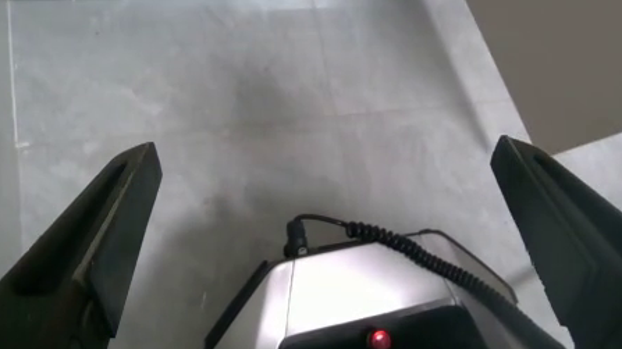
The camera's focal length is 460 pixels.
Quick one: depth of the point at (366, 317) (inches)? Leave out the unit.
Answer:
21.8
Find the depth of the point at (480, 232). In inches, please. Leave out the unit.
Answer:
35.4
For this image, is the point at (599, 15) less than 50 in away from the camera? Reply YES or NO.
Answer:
YES.
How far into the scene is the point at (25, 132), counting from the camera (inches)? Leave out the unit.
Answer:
28.7
